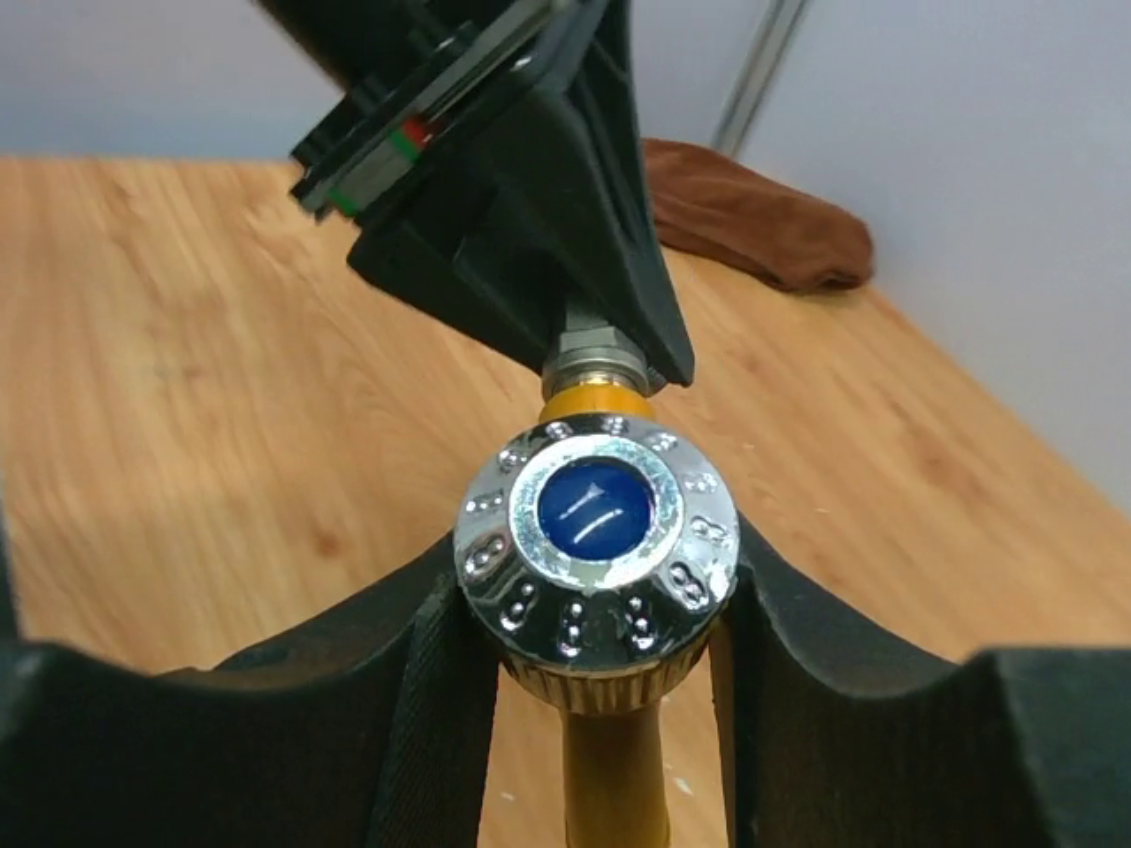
1. Planning a pinch grasp: is the silver fitting located at (x=599, y=622) narrower than the 0.05 m finger gap?
yes
2. I'd like the distance from the camera to the silver fitting located at (x=599, y=622). (Unit: meters)
~0.097 m
